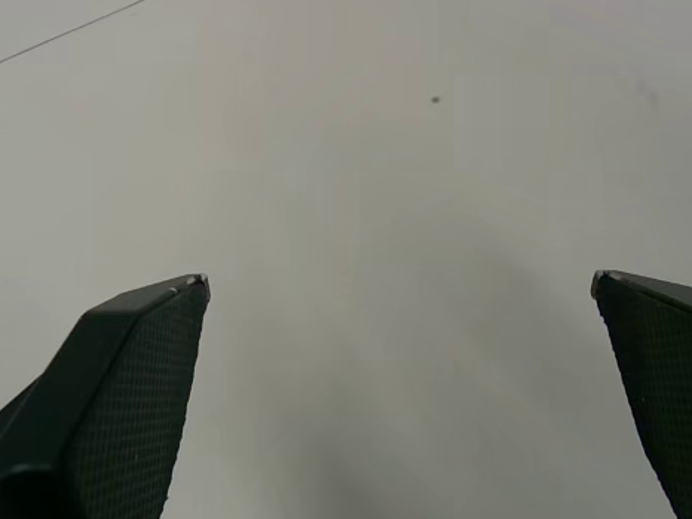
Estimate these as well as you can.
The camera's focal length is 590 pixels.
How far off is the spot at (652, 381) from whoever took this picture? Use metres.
About 0.083 m
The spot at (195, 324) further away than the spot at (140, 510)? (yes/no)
Yes
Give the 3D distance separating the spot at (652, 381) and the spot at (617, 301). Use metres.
About 0.016 m
